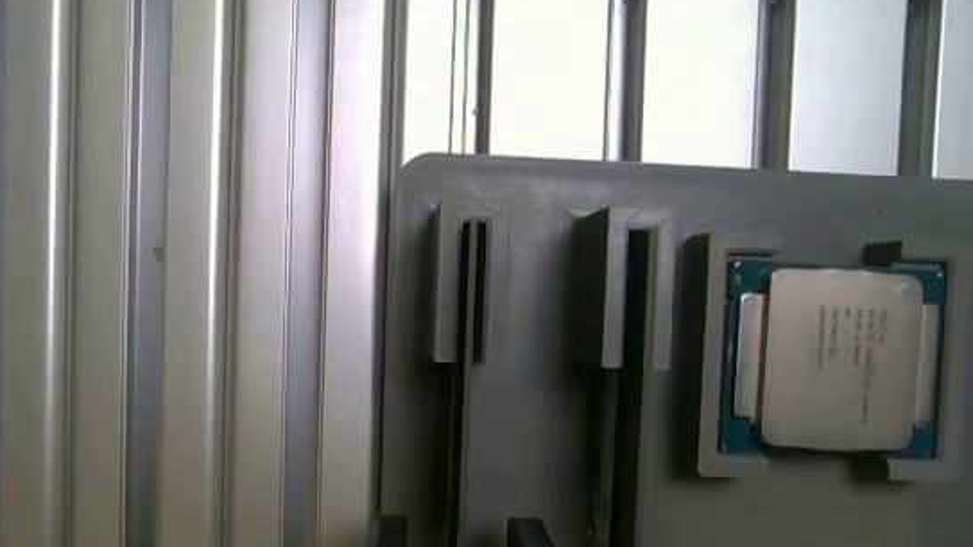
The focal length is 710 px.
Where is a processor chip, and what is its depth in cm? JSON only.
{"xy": [823, 354], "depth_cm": 16.3}
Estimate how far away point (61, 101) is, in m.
0.174
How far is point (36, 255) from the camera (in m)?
0.175
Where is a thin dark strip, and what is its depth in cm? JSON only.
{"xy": [456, 442], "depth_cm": 16.3}
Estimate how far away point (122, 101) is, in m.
0.175
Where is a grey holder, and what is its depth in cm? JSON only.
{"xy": [525, 262], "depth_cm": 17.4}
